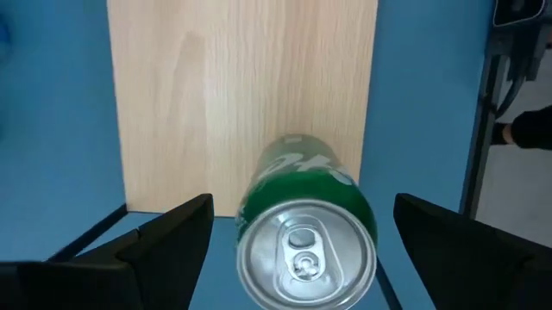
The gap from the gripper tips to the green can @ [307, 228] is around 0.6 inches.
